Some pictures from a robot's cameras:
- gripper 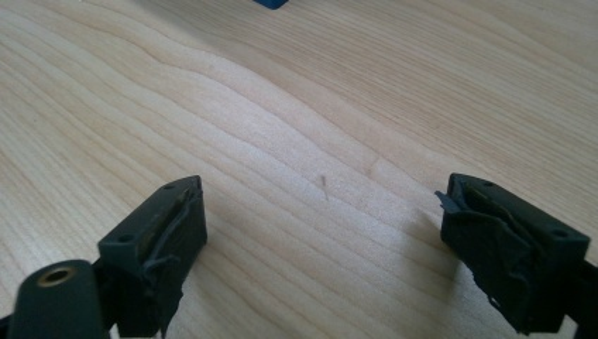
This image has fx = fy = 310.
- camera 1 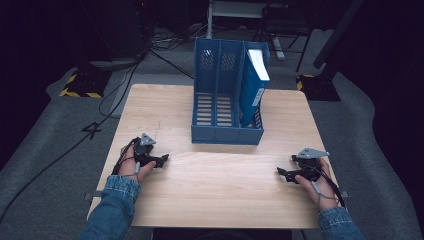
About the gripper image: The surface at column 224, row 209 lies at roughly 4in from the camera.
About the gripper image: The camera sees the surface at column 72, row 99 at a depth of 5in.
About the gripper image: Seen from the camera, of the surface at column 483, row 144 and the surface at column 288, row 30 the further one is the surface at column 288, row 30.
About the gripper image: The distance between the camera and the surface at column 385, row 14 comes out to 6in.
